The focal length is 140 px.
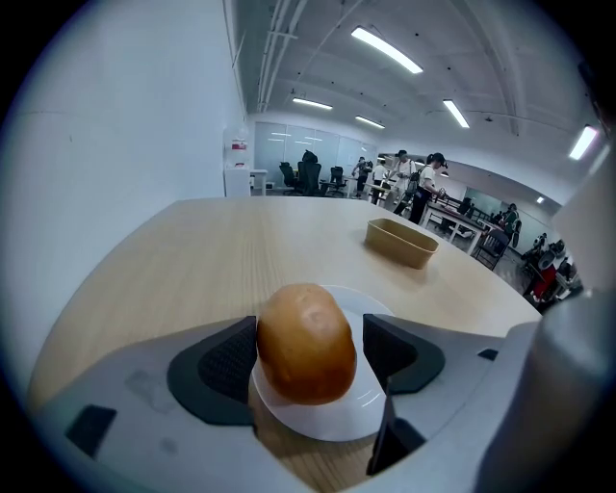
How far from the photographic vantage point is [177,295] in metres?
0.138

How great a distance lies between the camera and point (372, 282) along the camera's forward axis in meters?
0.203

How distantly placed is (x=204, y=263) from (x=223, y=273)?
0.046 metres

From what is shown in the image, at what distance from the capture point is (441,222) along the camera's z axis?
3.529m

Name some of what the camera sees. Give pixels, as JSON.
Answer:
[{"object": "golden-brown bread roll", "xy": [304, 342]}, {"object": "small white plate", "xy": [339, 425]}]

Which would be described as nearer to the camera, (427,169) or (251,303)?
(251,303)

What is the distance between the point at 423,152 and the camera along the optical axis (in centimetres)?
344.0

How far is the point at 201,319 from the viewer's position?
12.1 cm

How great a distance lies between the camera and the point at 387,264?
250 mm

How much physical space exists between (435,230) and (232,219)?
181.25 inches

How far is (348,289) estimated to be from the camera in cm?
16.7

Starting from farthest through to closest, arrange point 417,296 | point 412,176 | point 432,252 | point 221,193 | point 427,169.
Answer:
point 412,176 > point 427,169 > point 221,193 > point 432,252 > point 417,296

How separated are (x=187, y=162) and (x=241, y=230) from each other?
659mm

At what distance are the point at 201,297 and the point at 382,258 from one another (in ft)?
0.991

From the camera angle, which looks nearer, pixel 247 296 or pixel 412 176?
pixel 247 296

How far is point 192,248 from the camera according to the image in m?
0.225

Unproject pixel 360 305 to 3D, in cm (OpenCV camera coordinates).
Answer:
(5.8, 6.8, 15.1)

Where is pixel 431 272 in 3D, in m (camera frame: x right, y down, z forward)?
(0.249, 0.054, 0.240)
